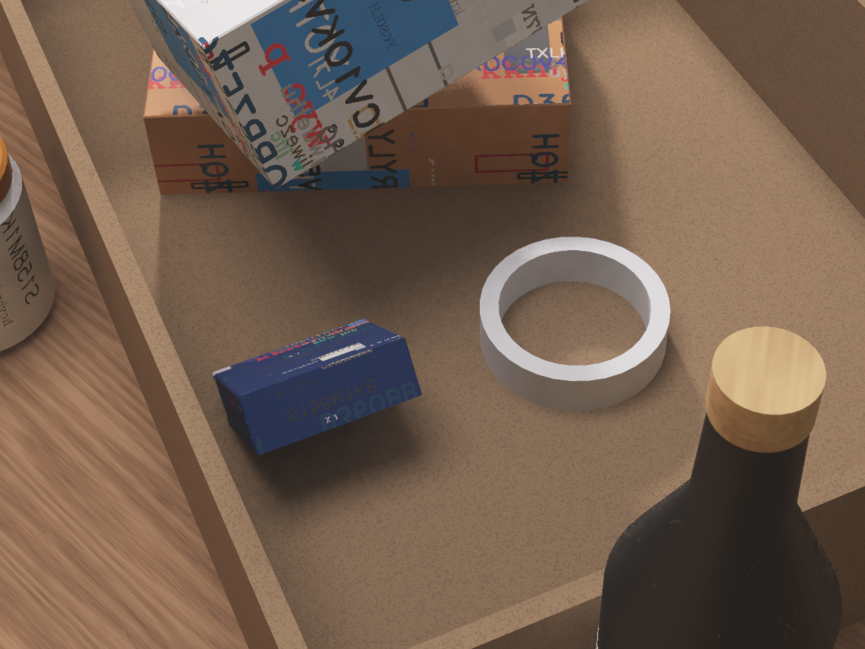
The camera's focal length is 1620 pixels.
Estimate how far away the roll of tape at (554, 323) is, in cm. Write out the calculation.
Physical size ≈ 9.3 cm
Endpoints: (480, 323), (668, 323)
Apparent size = 668 − 480 = 188 px
Depth = focal length × physical size / apparent size = 1620 × 9.3 / 188 = 80.1 cm
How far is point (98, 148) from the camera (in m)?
0.926
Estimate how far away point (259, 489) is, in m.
0.771
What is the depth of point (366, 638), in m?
0.719
